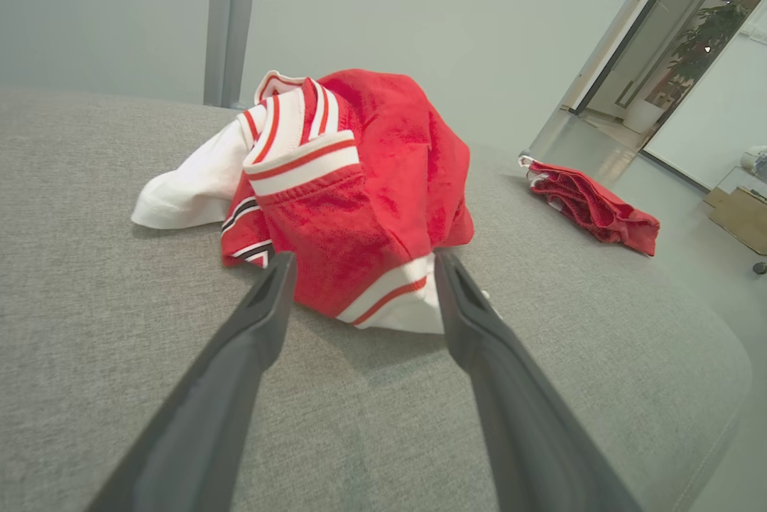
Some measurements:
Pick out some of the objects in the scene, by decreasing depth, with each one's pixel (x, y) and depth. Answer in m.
green potted plant: [701, 43]; 3.234 m
folded red cloth: [579, 198]; 0.418 m
red and white jacket: [355, 173]; 0.157 m

